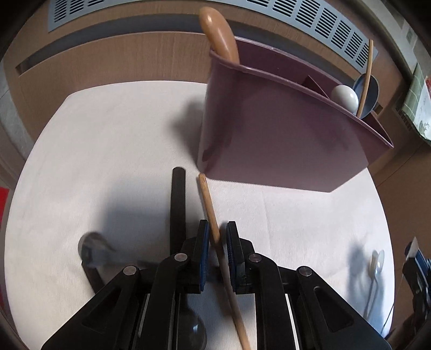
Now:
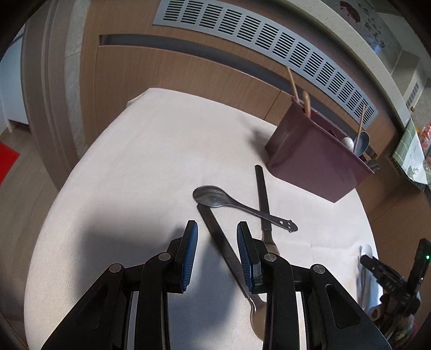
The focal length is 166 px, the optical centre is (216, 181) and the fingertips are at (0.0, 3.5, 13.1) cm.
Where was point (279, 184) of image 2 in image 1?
[216, 191]
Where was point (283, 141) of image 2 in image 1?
[204, 113]
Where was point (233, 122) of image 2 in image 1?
[154, 104]
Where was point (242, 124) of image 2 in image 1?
[168, 102]
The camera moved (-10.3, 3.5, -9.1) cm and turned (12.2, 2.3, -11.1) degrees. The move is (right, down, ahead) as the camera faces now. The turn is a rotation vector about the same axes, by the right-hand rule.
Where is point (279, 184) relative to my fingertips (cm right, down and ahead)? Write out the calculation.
Same point in image 1: (216, 191)
Lens distortion: small
Without the rotation = (216, 191) rotated by (-12.2, -2.3, 11.1) degrees = (204, 226)
Disparity in x = 204 - 279 = -75 px
Pixels from centre = 204 - 216 = -12 px
Depth = (focal length * move right - pixels from centre * move ahead) / disparity = (166 * (-10.3) - (-12) * (-9.1)) / (-75) = (-1709.8 - 109.2) / (-75) = -1819 / (-75) = 24.3 cm
Right of the camera ~ 9.7 cm
Down from the camera ~ 0.4 cm
From the fingertips = (right, down, depth) - fingertips = (9.7, 0.4, 24.3) - (0.0, 3.5, 13.1) = (9.7, -3.1, 11.2) cm
Between the fingers? no
